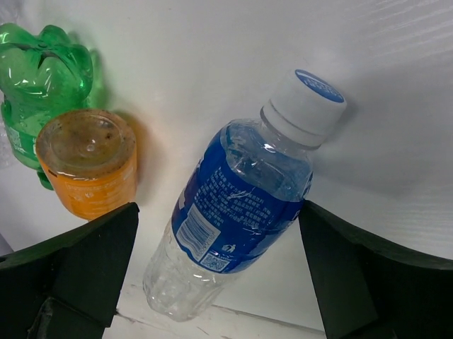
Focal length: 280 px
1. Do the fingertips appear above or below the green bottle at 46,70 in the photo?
below
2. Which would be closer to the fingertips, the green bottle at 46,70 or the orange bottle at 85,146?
the orange bottle
